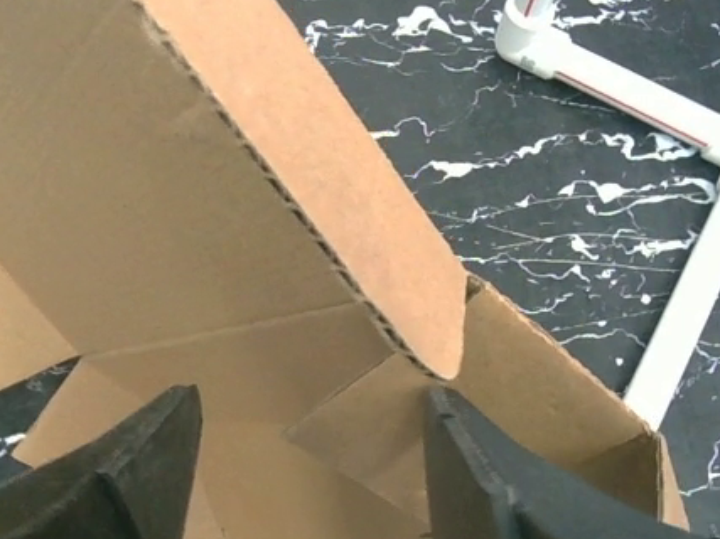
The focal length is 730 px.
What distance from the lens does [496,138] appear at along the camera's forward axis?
0.53 m

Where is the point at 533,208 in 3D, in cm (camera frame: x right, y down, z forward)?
(11.9, -4.1, 50.7)

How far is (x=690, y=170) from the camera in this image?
52.7 cm

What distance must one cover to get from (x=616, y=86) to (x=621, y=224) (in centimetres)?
9.7

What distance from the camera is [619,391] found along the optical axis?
18.18 inches

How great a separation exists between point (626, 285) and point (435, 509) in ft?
1.34

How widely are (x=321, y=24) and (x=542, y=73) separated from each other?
0.542 feet

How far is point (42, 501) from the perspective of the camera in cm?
8.3

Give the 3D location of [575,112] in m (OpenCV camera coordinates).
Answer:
(0.156, -0.113, 0.540)

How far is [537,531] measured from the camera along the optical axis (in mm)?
71

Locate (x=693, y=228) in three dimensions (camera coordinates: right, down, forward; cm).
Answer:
(23.0, -2.8, 51.0)

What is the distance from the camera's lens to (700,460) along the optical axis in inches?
17.65

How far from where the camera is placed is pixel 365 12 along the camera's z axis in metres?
0.56

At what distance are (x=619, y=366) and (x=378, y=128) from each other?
22.8 cm

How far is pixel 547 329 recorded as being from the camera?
1.554 feet

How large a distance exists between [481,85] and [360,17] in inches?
4.11

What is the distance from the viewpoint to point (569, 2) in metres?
0.58
